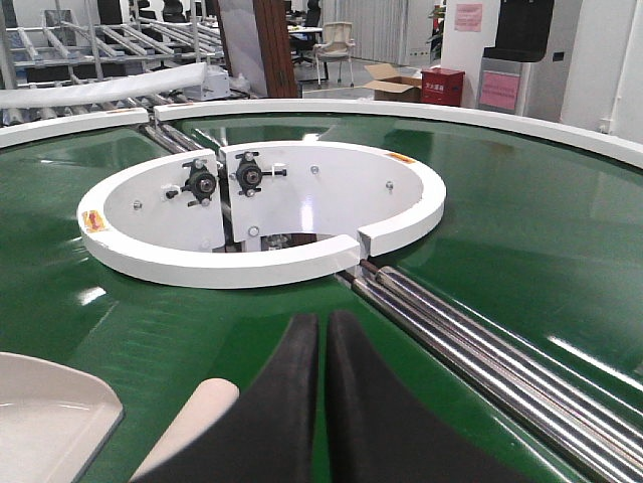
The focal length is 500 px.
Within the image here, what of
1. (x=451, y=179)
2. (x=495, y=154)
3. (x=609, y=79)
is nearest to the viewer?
(x=451, y=179)

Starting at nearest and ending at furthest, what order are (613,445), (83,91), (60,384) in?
(613,445) < (60,384) < (83,91)

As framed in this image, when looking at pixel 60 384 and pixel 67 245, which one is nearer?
pixel 60 384

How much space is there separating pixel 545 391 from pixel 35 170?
3.562 feet

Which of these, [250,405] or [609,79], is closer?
[250,405]

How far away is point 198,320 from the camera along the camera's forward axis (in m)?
0.59

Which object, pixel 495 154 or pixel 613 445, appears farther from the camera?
pixel 495 154

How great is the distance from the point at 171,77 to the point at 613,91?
2689 mm

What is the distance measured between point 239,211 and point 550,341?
777 millimetres

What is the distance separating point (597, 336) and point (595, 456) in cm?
17.8

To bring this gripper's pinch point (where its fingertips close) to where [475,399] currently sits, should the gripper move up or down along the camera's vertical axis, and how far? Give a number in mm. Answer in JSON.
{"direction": "down", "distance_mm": 133}

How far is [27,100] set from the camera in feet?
6.03

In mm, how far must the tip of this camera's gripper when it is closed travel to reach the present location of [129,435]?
391

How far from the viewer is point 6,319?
59.6 cm

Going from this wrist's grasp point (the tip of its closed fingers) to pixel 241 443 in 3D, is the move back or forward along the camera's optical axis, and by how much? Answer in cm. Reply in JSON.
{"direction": "back", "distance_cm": 5.3}

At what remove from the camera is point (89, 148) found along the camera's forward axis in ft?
4.13

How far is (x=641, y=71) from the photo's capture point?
295.8 cm

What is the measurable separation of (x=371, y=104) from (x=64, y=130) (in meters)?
0.91

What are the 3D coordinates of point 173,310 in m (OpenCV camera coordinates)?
(-0.181, 0.101, 0.607)

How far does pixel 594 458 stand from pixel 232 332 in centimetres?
36.9

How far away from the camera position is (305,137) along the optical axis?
4.508 feet

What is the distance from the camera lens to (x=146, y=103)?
1.87 m

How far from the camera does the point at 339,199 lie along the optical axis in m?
1.15

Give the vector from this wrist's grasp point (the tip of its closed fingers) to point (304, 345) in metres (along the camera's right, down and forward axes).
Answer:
(-0.003, -0.006, -0.021)

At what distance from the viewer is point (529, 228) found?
824mm

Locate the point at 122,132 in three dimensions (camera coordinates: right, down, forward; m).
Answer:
(-0.563, -0.270, 1.406)

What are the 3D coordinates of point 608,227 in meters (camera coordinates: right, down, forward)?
(0.470, 0.000, 0.824)
